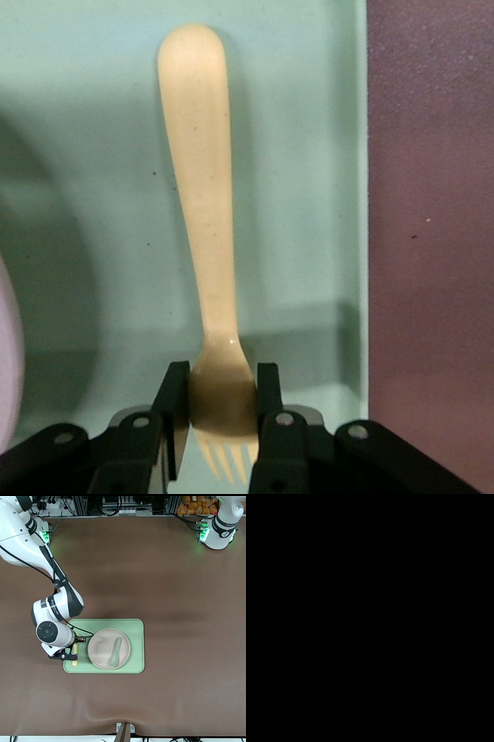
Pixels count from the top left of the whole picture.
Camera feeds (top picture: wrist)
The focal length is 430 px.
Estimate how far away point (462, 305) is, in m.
0.166
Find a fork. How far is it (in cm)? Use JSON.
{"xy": [199, 184], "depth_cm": 13.4}
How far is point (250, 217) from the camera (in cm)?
15.0
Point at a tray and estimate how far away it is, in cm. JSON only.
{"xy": [305, 129], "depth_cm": 14.1}
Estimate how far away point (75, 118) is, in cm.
14.0
